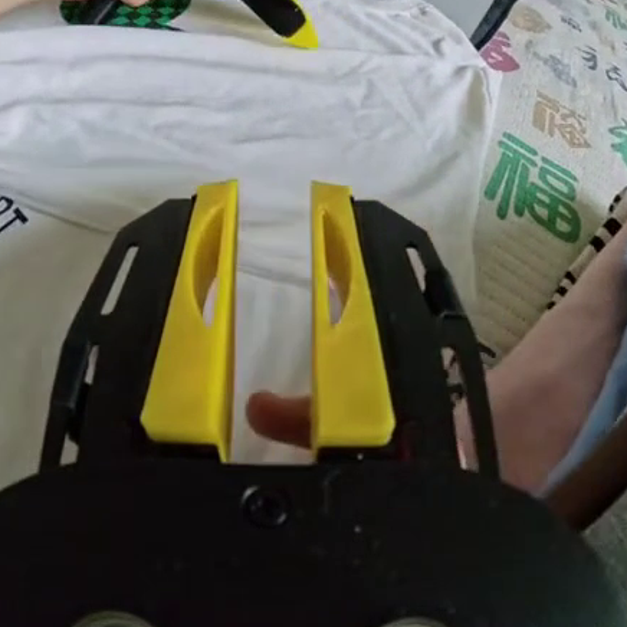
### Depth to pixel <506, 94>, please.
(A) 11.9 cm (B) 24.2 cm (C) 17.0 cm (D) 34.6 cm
D

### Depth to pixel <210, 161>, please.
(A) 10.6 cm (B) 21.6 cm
B

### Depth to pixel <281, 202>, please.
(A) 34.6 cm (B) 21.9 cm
B

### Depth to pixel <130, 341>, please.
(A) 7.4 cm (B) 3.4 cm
A

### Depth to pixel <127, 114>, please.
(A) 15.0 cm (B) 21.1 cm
B

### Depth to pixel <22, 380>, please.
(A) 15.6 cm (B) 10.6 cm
A

